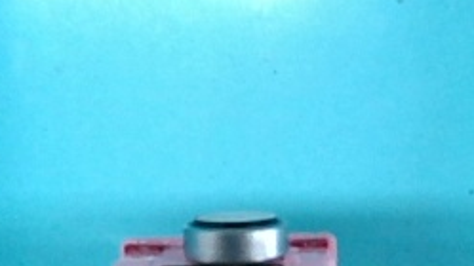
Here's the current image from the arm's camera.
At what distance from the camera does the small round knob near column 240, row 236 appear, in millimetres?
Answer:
149 millimetres
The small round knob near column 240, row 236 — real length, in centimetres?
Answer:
2.1 centimetres
